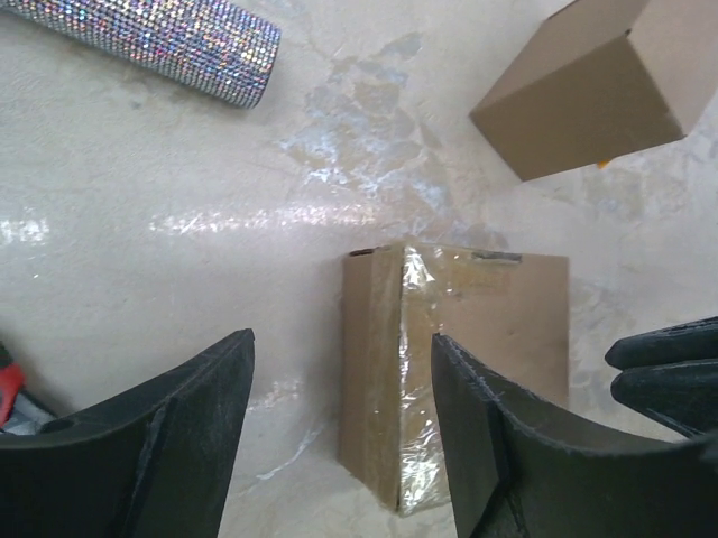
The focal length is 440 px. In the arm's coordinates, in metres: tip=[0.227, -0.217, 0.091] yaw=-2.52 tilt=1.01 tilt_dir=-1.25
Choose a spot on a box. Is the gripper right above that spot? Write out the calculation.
Box: at (614, 79)
Where the gripper would land: (281, 335)
Offset right in the image ≈ 0.133 m
Offset up in the image ≈ 0.122 m
Image right, in the arm's axes = (cos(yaw), sin(yaw)) = (cos(-2.52), sin(-2.52)) = (-0.813, -0.582)
Image up, in the arm's axes = (-sin(yaw), cos(yaw)) = (0.582, -0.813)
Move = offset right × image right + offset up × image up = 0.133 × (-0.813, -0.582) + 0.122 × (0.582, -0.813) = (-0.037, -0.177) m
New position = tip + move = (0.227, -0.217) + (-0.037, -0.177) = (0.190, -0.394) m
Length of the move = √((-0.037)² + (-0.177)²) = 0.181 m
Lined up (within 0.02 m)? 0.181 ≥ 0.02, so no
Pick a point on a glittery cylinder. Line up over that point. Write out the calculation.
Glittery cylinder: at (210, 45)
Where the gripper would land: (281, 335)
Offset right in the image ≈ -0.043 m
Offset up in the image ≈ 0.120 m
Image right, in the arm's axes = (cos(yaw), sin(yaw)) = (cos(-2.52), sin(-2.52)) = (-0.813, -0.582)
Image up, in the arm's axes = (-sin(yaw), cos(yaw)) = (0.582, -0.813)
Move = offset right × image right + offset up × image up = -0.043 × (-0.813, -0.582) + 0.120 × (0.582, -0.813) = (0.105, -0.073) m
New position = tip + move = (0.227, -0.217) + (0.105, -0.073) = (0.332, -0.290) m
Length of the move = √(0.105² + (-0.073)²) = 0.128 m
Lined up to begin with (within 0.02 m)? 0.128 ≥ 0.02, so no
